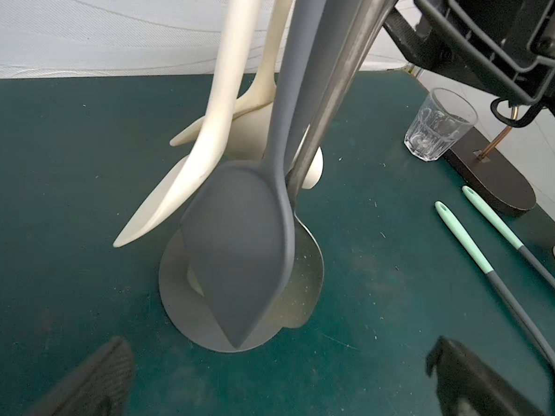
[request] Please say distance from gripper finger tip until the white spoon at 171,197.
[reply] Around 4.5 inches to the white spoon at 171,197.
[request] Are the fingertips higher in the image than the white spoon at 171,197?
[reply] No.
